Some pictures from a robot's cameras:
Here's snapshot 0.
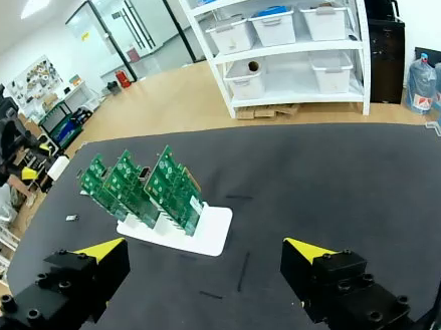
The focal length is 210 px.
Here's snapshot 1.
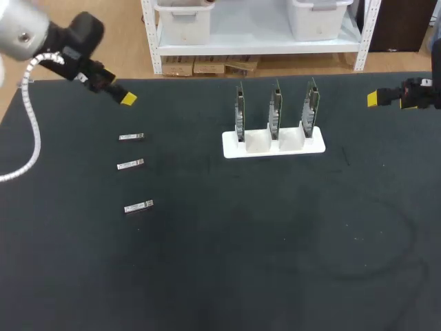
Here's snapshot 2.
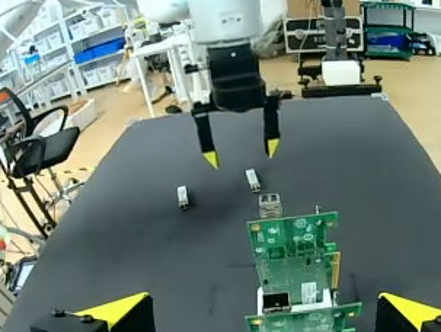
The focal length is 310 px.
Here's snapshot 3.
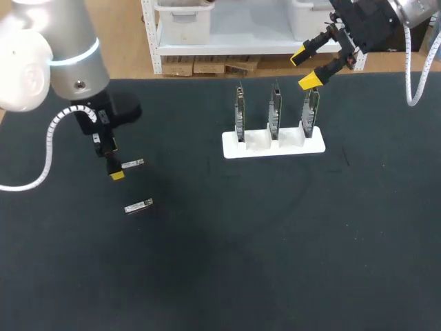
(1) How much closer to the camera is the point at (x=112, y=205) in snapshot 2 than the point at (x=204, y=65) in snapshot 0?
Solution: 257 cm.
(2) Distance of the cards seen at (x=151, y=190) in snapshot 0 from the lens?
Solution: 22 cm.
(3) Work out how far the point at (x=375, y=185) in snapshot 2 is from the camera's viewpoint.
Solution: 43 cm.
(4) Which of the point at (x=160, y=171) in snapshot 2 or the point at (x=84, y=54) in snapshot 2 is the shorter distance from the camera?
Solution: The point at (x=160, y=171) in snapshot 2.
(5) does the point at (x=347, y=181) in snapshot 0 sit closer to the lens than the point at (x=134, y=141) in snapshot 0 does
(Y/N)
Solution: Y.
